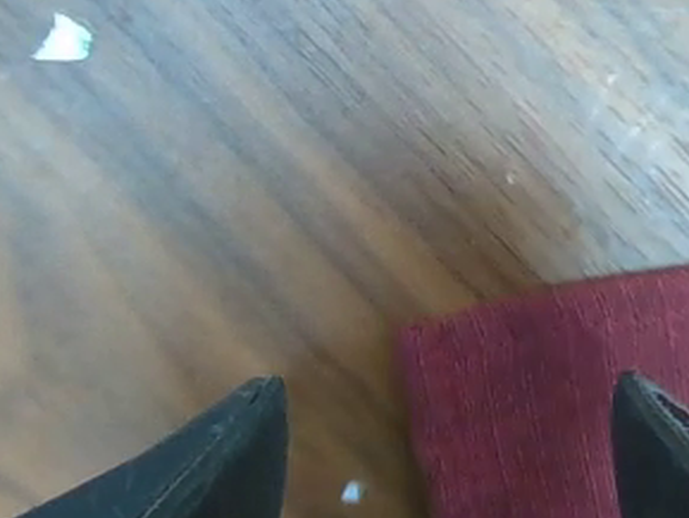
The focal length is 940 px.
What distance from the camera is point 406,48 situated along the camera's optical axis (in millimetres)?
148

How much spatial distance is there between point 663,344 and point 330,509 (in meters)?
0.07

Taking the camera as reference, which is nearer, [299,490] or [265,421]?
[265,421]

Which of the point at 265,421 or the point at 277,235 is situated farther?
the point at 277,235

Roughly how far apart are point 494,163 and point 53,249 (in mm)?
74

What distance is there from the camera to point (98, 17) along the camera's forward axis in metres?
0.15

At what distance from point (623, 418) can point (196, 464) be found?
0.215 ft

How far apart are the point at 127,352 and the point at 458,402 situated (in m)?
0.06

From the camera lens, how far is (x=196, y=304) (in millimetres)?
160

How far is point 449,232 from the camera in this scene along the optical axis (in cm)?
15.3

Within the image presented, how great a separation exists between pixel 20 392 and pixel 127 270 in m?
0.03

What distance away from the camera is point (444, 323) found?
0.513ft

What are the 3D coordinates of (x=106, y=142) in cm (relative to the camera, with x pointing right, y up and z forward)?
(-3.8, 1.9, 15.6)

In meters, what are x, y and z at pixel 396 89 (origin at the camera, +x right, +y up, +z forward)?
(0.009, 0.027, 0.150)

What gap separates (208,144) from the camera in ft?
0.51

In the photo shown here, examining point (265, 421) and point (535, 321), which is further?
point (535, 321)

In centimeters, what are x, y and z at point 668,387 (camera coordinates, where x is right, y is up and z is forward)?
(5.5, -2.2, 15.5)

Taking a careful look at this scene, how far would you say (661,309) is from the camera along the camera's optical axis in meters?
0.15

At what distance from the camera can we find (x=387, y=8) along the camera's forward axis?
0.484ft

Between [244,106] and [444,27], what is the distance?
3.4 cm

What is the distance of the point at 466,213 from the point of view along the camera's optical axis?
152 mm
